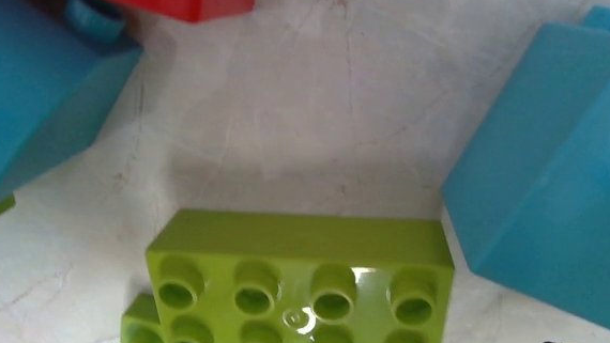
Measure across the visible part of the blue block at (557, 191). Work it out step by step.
Real size ≈ 4.7 cm
Endpoints: (557, 24), (557, 307)
Apparent size = 307 − 24 = 283 px
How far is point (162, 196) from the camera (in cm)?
10.1
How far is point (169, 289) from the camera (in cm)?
9.0
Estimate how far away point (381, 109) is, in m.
0.087
